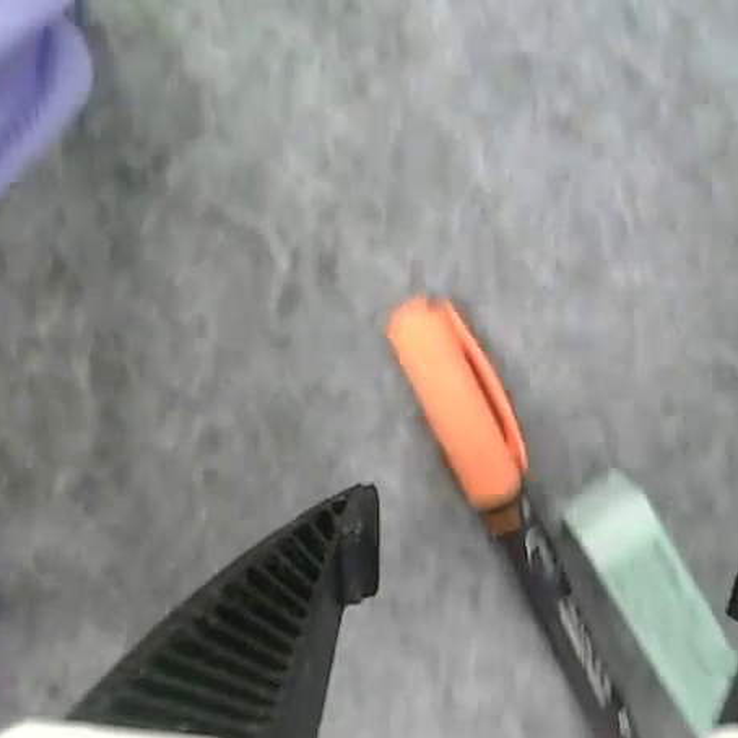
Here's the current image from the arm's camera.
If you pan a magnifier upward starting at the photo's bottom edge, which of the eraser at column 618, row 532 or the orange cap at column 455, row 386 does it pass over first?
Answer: the eraser
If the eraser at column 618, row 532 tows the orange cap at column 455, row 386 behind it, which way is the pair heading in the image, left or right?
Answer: right
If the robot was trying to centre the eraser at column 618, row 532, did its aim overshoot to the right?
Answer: no
